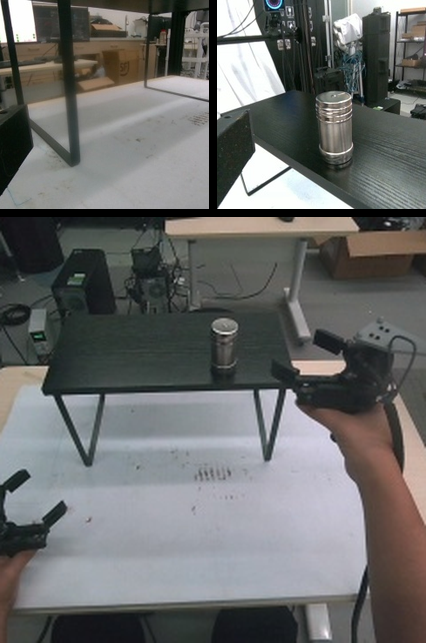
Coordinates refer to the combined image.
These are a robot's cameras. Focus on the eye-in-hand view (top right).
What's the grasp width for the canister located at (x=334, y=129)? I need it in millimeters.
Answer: around 38 mm
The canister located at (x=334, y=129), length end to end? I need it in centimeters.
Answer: around 9.1 cm
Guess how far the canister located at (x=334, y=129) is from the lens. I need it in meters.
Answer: around 0.207 m
